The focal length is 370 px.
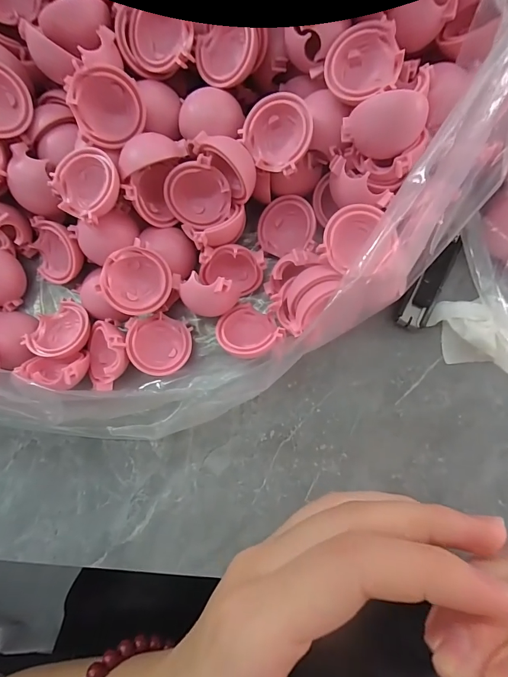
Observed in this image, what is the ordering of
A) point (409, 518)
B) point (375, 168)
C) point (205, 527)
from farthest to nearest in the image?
point (205, 527) > point (375, 168) > point (409, 518)

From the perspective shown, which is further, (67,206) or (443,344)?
(443,344)

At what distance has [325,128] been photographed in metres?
0.16

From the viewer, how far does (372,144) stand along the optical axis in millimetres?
148

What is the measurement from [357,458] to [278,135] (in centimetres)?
15.5

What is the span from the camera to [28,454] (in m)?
0.19

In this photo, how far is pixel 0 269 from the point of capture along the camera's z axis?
183 mm

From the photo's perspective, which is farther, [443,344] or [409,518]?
[443,344]

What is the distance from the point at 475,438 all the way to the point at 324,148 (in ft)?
0.51

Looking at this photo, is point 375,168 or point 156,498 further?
point 156,498

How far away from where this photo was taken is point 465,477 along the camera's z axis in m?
0.18

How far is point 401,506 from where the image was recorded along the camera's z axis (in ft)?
0.41

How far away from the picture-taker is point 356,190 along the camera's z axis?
0.16m

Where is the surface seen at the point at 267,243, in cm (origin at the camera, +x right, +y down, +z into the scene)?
(0.7, -4.8, 18.7)

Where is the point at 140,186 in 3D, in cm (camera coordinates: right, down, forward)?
(-5.0, -6.7, 16.3)

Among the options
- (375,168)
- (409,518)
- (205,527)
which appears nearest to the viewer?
(409,518)

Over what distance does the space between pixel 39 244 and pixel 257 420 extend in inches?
5.56

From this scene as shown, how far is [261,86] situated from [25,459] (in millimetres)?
219

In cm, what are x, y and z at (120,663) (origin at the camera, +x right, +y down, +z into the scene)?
(-6.5, 15.8, 18.0)

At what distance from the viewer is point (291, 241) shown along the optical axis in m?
0.19

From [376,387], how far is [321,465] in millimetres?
48

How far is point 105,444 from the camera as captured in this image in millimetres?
185

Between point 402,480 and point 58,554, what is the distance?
0.563ft
